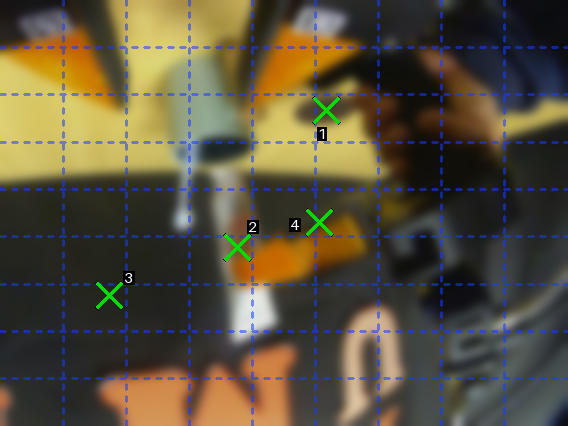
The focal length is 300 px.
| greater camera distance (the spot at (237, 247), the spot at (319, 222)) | The spot at (237, 247). |
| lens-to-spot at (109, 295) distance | 35.8cm. |
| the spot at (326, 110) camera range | 36.2cm. |
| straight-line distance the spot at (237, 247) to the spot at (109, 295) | 27.4cm. |
